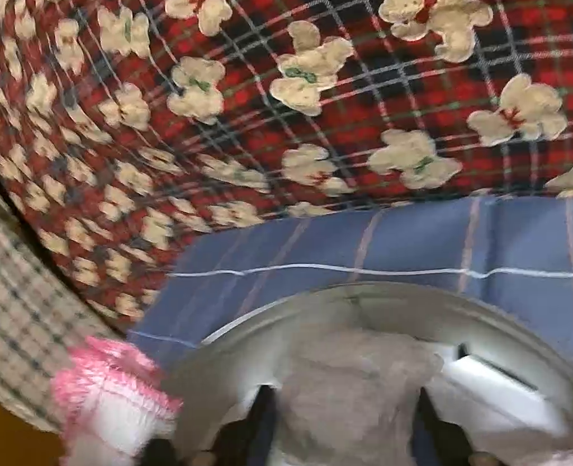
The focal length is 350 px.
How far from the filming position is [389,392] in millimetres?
99

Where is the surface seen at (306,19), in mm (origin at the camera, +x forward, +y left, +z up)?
(216, -7, 157)

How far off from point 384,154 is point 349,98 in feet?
0.20

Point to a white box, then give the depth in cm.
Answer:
(487, 385), 14.4 cm

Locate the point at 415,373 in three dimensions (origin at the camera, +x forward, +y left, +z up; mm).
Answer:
(100, -42, -45)

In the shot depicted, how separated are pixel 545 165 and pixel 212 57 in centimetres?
28.9

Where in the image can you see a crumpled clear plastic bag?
[353,396]

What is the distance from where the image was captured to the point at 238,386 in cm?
21.0

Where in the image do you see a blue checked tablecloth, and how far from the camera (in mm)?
(448,245), 254 mm

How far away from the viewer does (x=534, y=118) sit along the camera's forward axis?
0.649 feet

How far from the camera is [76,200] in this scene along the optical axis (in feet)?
1.87

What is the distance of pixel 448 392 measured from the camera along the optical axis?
0.504 feet

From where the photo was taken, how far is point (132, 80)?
1.011 feet

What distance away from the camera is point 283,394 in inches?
4.44

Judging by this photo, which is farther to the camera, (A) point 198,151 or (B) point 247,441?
(A) point 198,151

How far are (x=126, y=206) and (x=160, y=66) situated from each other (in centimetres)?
32.1

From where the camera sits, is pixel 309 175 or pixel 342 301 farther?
pixel 309 175

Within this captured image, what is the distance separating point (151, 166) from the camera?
1.419ft

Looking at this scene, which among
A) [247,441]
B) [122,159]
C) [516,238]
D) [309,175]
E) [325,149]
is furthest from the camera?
[122,159]

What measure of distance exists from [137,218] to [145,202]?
50 mm
